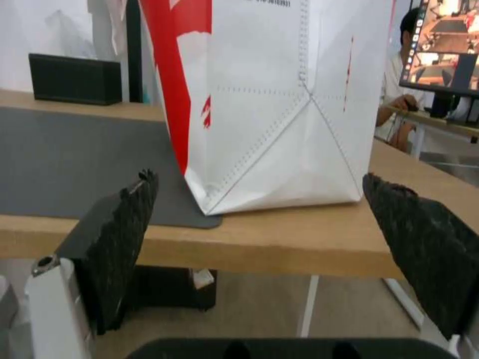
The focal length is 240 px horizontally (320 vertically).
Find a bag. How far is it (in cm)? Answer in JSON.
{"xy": [270, 83], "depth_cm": 22.1}
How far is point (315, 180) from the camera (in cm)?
25.1
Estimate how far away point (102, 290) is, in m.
0.077
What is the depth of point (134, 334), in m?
1.063
